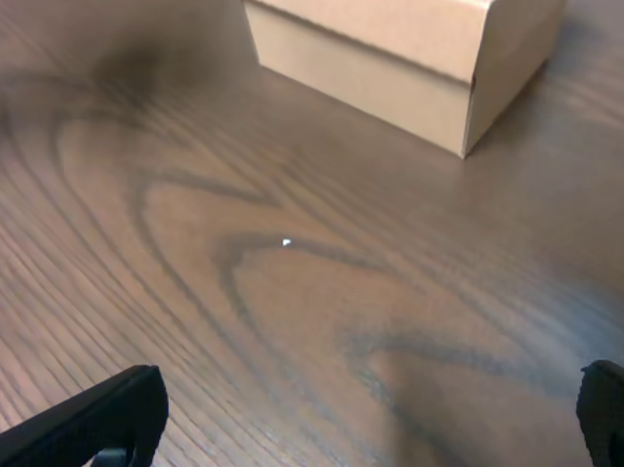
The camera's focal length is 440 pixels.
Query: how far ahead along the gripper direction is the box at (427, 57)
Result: around 19.4cm
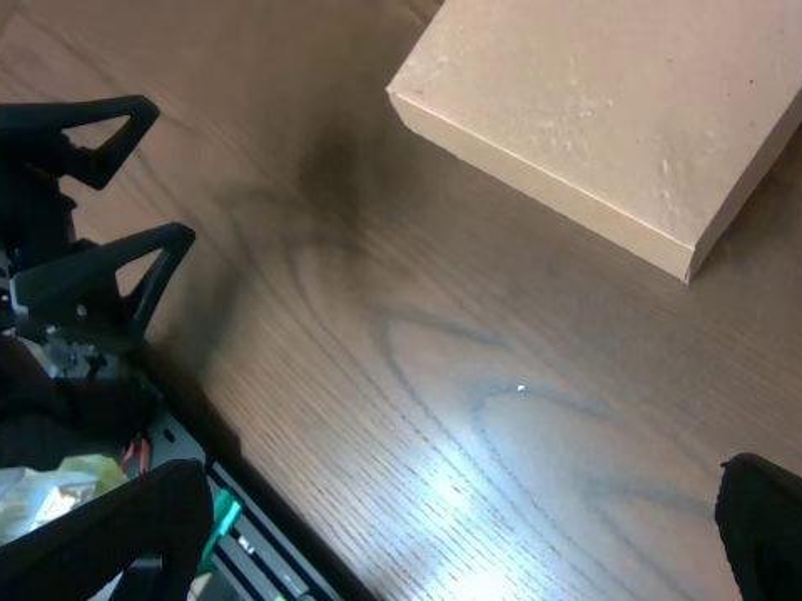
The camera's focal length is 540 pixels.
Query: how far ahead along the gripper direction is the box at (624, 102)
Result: around 21.2cm
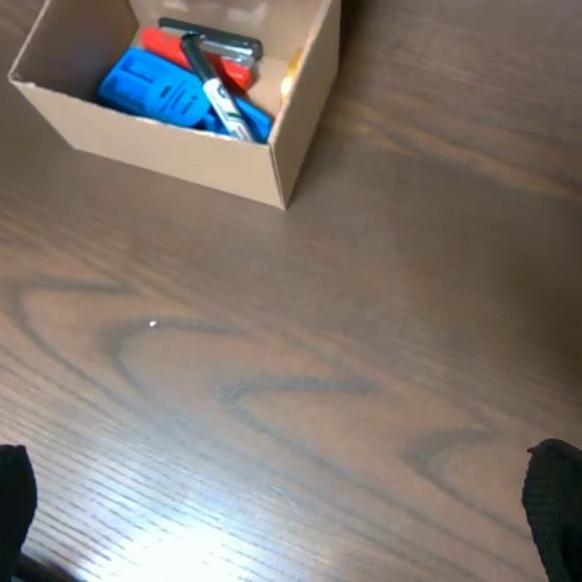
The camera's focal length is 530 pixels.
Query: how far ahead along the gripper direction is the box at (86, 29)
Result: around 38.1cm
